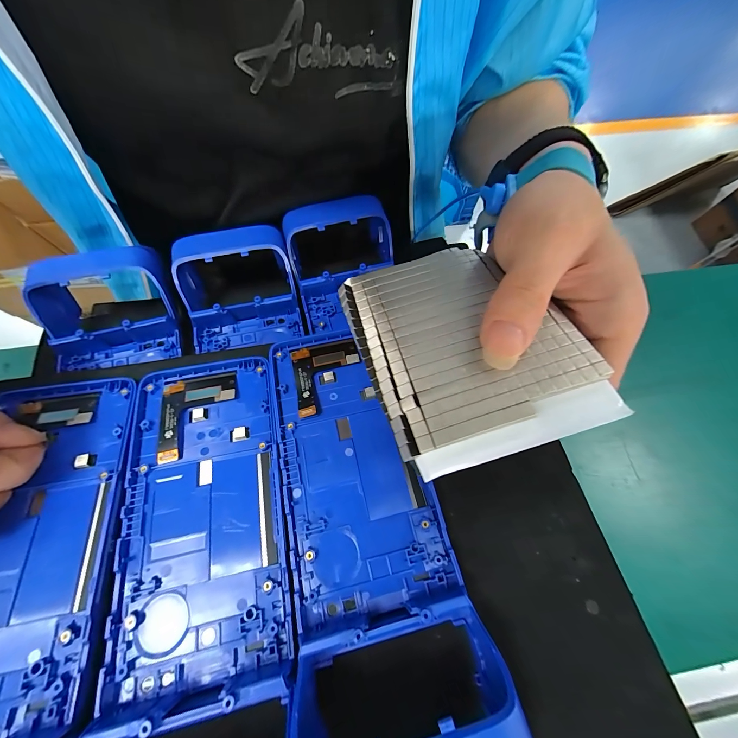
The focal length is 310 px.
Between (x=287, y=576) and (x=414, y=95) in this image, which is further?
(x=414, y=95)

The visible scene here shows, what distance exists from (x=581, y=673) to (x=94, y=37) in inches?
14.49

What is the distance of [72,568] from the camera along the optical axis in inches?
6.05

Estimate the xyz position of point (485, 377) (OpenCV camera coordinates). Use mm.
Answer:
(50, 4, 132)

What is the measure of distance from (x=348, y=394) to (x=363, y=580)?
0.10 metres

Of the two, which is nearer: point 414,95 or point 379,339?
point 379,339

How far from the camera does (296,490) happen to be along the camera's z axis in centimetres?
17.3

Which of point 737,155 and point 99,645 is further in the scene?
point 737,155

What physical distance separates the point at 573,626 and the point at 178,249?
12.88 inches

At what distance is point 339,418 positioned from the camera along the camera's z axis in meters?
0.19

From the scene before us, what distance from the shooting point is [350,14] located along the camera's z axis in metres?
0.14

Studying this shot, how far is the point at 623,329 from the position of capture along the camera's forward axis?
0.13 m

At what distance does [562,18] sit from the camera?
0.20 meters

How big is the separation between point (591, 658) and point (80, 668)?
23.3cm

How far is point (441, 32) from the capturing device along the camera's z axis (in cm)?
16.5

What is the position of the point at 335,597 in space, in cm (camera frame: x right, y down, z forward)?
(-1.6, 11.1, 15.2)

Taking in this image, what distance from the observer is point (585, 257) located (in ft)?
0.44

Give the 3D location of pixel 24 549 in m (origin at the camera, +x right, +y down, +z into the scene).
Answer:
(-0.172, 0.090, 0.156)

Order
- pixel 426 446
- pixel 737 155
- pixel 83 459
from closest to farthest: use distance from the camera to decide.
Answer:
pixel 426 446 → pixel 83 459 → pixel 737 155

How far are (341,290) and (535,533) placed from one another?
17.3cm

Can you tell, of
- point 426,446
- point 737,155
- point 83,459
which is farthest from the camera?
point 737,155

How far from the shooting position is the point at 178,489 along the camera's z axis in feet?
0.57

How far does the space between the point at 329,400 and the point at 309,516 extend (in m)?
0.07
